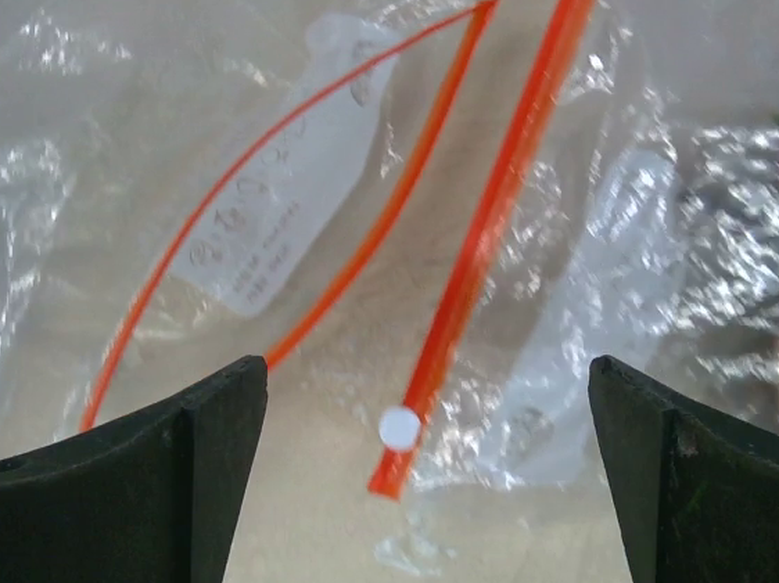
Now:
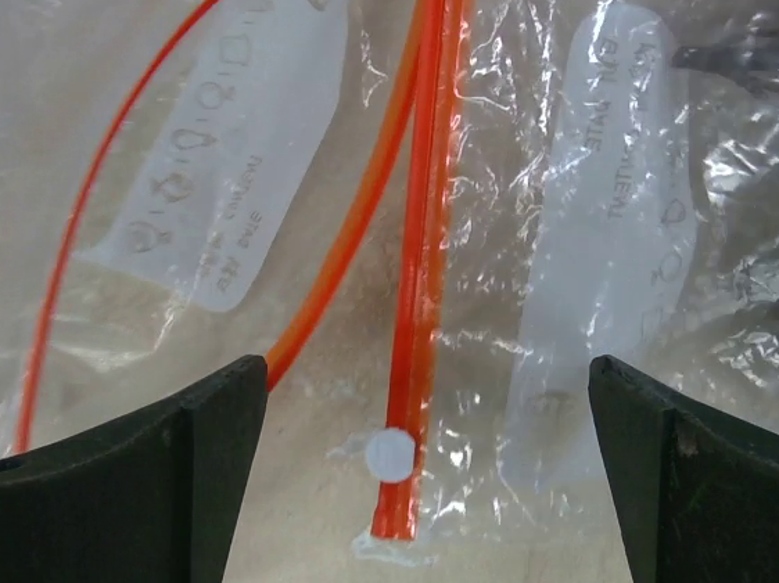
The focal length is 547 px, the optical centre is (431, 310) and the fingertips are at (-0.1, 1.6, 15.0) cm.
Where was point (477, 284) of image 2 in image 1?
[493, 315]
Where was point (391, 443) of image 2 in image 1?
[402, 419]
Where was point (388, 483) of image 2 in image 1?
[392, 451]
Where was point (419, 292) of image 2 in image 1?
[452, 309]
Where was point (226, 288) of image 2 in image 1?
[253, 300]
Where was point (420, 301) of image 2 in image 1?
[451, 315]
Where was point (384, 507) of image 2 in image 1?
[383, 469]
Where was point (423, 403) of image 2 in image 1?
[432, 396]
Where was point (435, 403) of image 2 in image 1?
[440, 399]
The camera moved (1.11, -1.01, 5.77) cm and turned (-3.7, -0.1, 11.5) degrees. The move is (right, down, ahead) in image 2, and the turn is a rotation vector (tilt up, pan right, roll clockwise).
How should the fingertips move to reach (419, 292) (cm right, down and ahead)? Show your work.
In image 1: (452, 309)
Lens distortion: small
Corrected for the turn = (452, 309) rotated by (3.7, 0.1, -11.5) degrees = (449, 270)
Disparity in x = 449 - 419 = 30 px
Pixels from centre = 449 - 431 = 18 px
Depth = (focal length * move right - pixels from centre * move ahead) / disparity = (547 * 1.11 - 18 * 5.77) / 30 = (607.17 - 103.86) / 30 = 503.31 / 30 = 16.8 cm
Right of the camera = (x - centre x) * depth / focal length = (419 - 431) * 16.8 / 547 = -0.4 cm
Down from the camera = (y - centre y) * depth / focal length = (292 - 310) * 16.8 / 547 = -0.6 cm
Offset = (right, down, depth) - fingertips = (-0.4, -0.6, 16.8) - (-0.1, 1.6, 15.0) = (-0.3, -2.2, 1.8) cm
Between the fingers? no
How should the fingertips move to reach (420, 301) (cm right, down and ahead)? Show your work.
In image 1: (451, 315)
Lens distortion: small
Corrected for the turn = (451, 315) rotated by (3.7, 0.1, -11.5) degrees = (449, 276)
Disparity in x = 449 - 420 = 29 px
Pixels from centre = 449 - 431 = 18 px
Depth = (focal length * move right - pixels from centre * move ahead) / disparity = (547 * 1.11 - 18 * 5.77) / 29 = (607.17 - 103.86) / 29 = 503.31 / 29 = 17.4 cm
Right of the camera = (x - centre x) * depth / focal length = (420 - 431) * 17.4 / 547 = -0.3 cm
Down from the camera = (y - centre y) * depth / focal length = (301 - 310) * 17.4 / 547 = -0.3 cm
Offset = (right, down, depth) - fingertips = (-0.3, -0.3, 17.4) - (-0.1, 1.6, 15.0) = (-0.2, -1.9, 2.4) cm
Between the fingers? no
